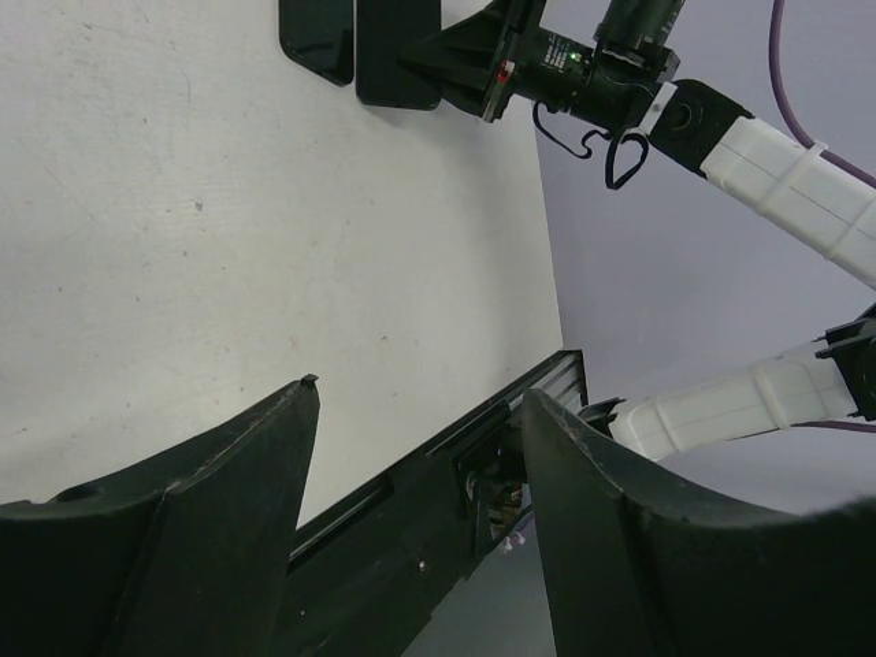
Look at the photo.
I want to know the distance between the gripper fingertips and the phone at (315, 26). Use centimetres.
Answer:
36.3
